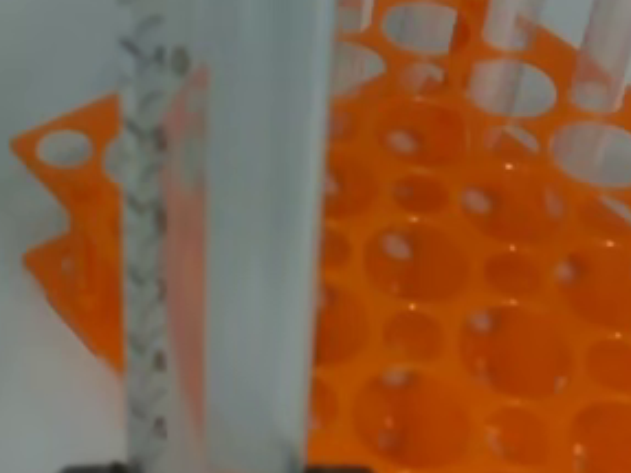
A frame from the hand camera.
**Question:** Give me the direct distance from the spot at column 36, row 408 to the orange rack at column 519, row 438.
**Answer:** 140 mm.

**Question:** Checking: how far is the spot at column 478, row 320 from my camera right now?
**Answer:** 362 mm.

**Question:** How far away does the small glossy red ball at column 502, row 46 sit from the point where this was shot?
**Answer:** Small glossy red ball not visible.

